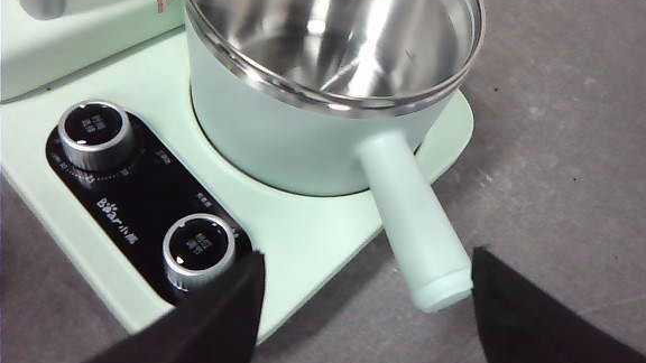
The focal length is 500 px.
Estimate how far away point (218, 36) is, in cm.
22.4
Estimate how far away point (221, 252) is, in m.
0.242
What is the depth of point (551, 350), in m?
0.079
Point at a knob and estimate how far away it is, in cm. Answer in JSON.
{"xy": [93, 129], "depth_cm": 25.7}
